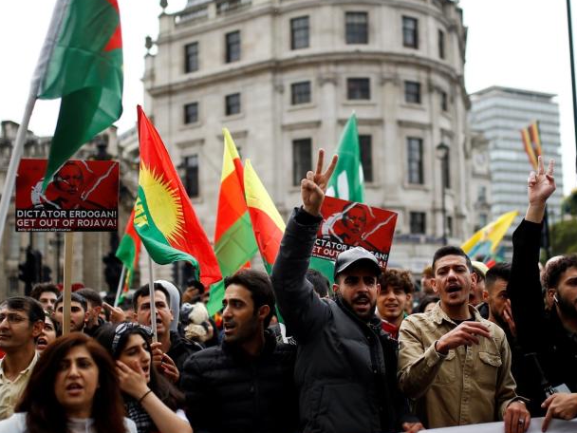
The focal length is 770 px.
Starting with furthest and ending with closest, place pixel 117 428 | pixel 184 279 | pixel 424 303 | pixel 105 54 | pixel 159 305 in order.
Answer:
pixel 184 279
pixel 424 303
pixel 159 305
pixel 105 54
pixel 117 428

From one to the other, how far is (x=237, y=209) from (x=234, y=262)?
0.65 m

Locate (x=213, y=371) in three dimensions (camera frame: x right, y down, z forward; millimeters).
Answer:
(-414, 854, 4213)

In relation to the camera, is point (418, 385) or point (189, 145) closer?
point (418, 385)

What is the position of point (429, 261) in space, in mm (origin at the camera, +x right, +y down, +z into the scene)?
(7436, 2377, 40121)

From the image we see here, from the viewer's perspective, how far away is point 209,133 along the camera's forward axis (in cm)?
4533

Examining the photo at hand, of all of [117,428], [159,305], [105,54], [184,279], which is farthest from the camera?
[184,279]

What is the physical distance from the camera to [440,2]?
46199mm

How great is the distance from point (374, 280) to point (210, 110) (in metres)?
42.3

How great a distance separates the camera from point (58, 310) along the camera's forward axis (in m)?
7.09

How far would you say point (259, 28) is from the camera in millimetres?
44389

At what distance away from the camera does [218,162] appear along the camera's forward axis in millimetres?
44462

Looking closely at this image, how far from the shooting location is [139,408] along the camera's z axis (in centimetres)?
415

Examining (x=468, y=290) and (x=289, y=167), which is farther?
(x=289, y=167)

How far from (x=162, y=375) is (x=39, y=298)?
324 centimetres

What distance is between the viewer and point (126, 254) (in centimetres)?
842

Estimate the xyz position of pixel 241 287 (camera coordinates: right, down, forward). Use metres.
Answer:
(-0.26, 0.39, 4.27)

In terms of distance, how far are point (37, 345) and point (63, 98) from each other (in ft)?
7.84

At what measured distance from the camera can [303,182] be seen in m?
4.20

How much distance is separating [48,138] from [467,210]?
114 ft

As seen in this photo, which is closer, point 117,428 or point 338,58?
point 117,428

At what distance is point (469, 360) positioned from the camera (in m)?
4.42

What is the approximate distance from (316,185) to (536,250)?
53.8 inches
